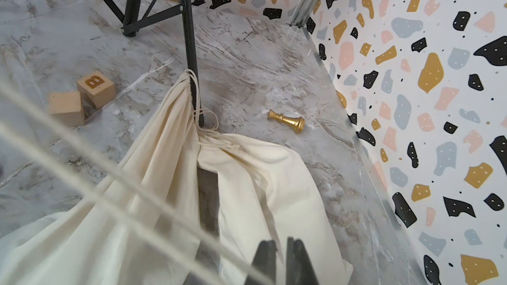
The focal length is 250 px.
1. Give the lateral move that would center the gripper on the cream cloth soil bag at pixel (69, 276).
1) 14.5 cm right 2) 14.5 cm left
2)
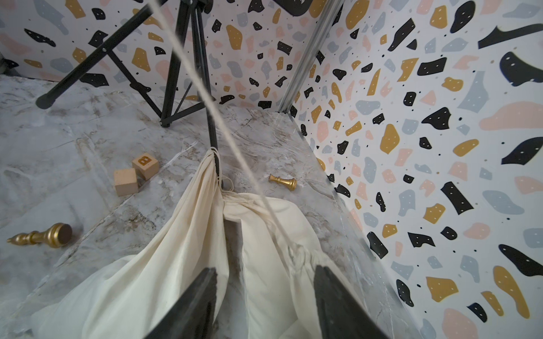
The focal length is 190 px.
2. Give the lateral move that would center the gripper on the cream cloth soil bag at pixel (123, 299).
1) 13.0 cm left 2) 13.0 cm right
1)
